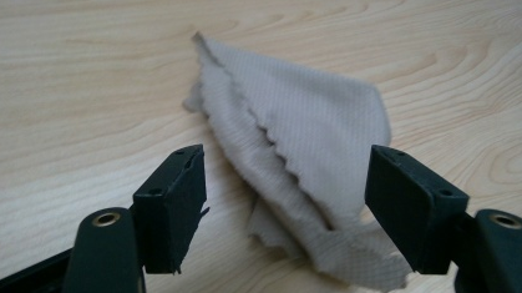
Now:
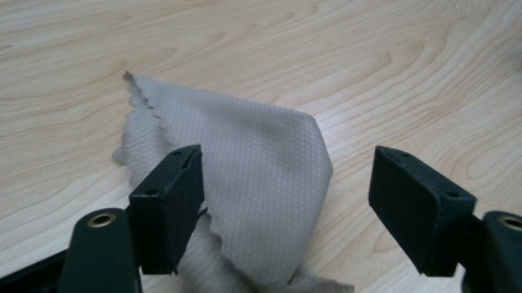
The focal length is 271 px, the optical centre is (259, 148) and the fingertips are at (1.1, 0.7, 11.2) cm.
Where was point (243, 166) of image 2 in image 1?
[310, 124]
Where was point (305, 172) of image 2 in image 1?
[369, 136]
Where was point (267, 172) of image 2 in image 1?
[332, 132]
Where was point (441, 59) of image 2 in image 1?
[483, 66]
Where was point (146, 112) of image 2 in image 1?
[215, 70]
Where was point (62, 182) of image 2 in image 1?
[138, 119]
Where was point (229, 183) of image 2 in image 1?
[300, 136]
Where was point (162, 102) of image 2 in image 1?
[232, 63]
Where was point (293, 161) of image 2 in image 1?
[357, 125]
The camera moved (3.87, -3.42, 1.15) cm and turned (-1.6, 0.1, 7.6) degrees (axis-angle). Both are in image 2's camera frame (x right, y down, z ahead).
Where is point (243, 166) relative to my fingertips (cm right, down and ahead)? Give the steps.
In image 1: (310, 124)
Lens distortion: small
Without the rotation = (310, 124) rotated by (1.6, -0.1, -7.6) degrees = (306, 110)
Parallax in x = 306 - 243 = 63 px
Pixels from centre = 306 - 259 = 47 px
Depth = (focal length * move right - pixels from centre * move ahead) / parallax = (271 * 3.87 - 47 * 1.15) / 63 = (1048.77 - 54.05) / 63 = 994.72 / 63 = 15.8 cm
Right of the camera = (x - centre x) * depth / focal length = (243 - 259) * 15.8 / 271 = -0.9 cm
Down from the camera = (y - centre y) * depth / focal length = (166 - 148) * 15.8 / 271 = 1.0 cm
Offset = (right, down, depth) - fingertips = (-0.9, 1.0, 15.8) - (1.1, 0.7, 11.2) = (-2.0, 0.3, 4.6) cm
Between the fingers? no
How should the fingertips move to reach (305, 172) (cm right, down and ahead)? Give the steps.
In image 1: (369, 136)
Lens distortion: small
Without the rotation = (369, 136) rotated by (1.6, -0.1, -7.6) degrees = (366, 114)
Parallax in x = 366 - 305 = 61 px
Pixels from centre = 366 - 259 = 107 px
Depth = (focal length * move right - pixels from centre * move ahead) / parallax = (271 * 3.87 - 107 * 1.15) / 61 = (1048.77 - 123.05) / 61 = 925.72 / 61 = 15.2 cm
Right of the camera = (x - centre x) * depth / focal length = (305 - 259) * 15.2 / 271 = 2.6 cm
Down from the camera = (y - centre y) * depth / focal length = (172 - 148) * 15.2 / 271 = 1.3 cm
Offset = (right, down, depth) - fingertips = (2.6, 1.3, 15.2) - (1.1, 0.7, 11.2) = (1.5, 0.6, 4.0) cm
Between the fingers? no
